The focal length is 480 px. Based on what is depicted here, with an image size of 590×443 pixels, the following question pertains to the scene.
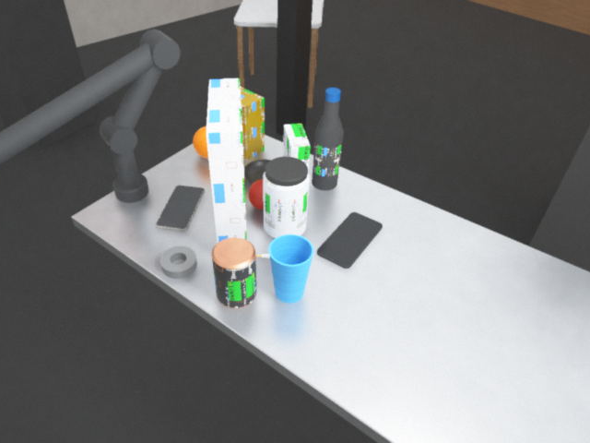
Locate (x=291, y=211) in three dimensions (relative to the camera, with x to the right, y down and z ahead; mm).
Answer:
(-7, -19, 922)

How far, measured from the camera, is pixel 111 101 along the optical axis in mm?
2662

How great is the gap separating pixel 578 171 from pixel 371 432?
1.103 metres

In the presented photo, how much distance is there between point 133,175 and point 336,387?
2.015 ft

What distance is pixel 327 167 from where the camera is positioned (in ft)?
3.481

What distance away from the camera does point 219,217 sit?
85.6 centimetres

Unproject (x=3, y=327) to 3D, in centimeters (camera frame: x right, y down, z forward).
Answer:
(-96.3, 34.9, 151.3)

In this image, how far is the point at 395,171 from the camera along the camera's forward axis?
2239 mm

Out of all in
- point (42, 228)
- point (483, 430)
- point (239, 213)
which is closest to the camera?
point (483, 430)

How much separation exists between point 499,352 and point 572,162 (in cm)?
86.4

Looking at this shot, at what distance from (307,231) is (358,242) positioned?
0.351 ft

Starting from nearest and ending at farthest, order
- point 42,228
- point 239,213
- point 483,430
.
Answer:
point 483,430 → point 239,213 → point 42,228

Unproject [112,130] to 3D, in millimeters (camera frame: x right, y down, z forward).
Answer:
(-365, -183, 935)

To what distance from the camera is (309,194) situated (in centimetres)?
109.2

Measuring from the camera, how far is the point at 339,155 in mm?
1058

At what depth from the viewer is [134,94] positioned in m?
0.926

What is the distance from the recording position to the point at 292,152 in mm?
953

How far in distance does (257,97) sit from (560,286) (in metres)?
0.734

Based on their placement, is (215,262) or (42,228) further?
(42,228)

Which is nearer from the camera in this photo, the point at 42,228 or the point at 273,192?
the point at 273,192

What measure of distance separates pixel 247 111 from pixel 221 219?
1.133 feet

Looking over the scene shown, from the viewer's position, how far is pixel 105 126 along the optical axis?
0.952 m
